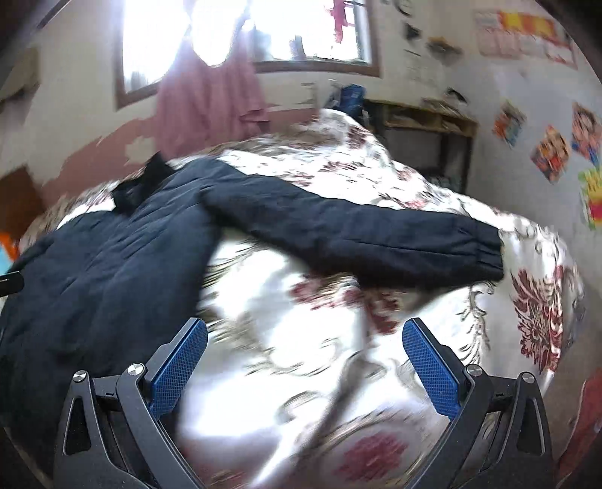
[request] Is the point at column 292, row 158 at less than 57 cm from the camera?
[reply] No
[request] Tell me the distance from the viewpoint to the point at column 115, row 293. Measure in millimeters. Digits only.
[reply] 190
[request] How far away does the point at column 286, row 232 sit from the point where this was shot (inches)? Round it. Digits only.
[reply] 12
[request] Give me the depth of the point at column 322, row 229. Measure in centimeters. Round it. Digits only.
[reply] 29
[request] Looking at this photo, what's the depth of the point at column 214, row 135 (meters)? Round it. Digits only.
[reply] 1.17
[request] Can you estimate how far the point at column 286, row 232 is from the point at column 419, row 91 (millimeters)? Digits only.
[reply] 1987
